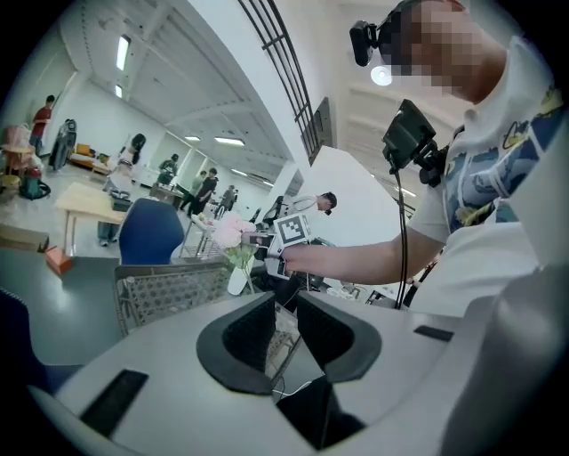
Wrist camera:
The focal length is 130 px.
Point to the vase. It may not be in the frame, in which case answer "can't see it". (236, 281)
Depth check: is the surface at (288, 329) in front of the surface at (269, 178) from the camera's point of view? Yes.
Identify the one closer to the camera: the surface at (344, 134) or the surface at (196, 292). surface at (196, 292)
